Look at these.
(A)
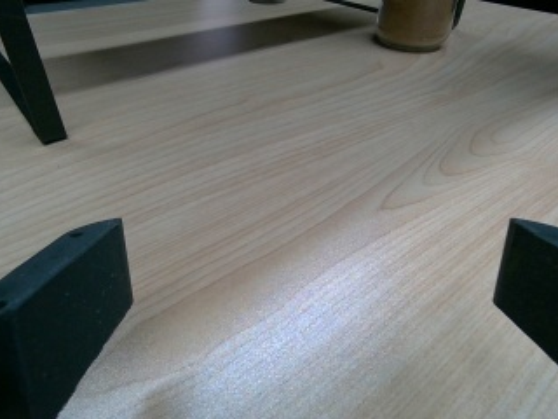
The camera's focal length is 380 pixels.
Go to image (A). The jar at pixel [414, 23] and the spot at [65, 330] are 48.5 centimetres apart.
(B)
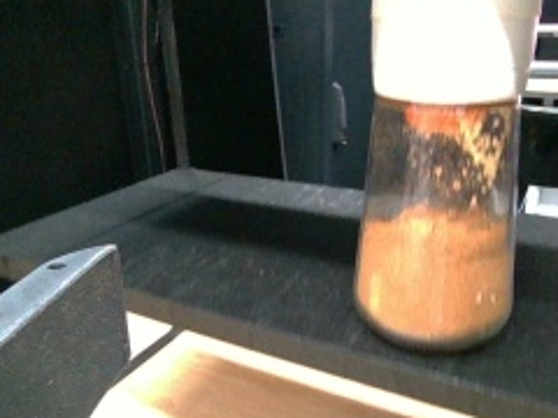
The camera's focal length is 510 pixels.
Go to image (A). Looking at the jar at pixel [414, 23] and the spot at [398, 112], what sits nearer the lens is the spot at [398, 112].
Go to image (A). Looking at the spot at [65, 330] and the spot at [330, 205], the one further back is the spot at [330, 205].
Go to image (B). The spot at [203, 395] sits 42.0 centimetres from the camera.
